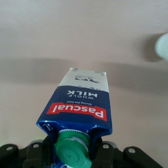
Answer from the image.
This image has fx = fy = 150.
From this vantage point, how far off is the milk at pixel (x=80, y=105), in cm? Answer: ~13.8 cm.
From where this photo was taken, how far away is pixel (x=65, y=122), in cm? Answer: ~11.6 cm.
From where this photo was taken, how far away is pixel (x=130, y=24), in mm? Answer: ~414 mm.
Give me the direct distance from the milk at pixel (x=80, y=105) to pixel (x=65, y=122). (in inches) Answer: ~1.1 in.
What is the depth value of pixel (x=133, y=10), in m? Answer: ~0.400 m.
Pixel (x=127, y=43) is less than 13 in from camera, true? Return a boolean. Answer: False
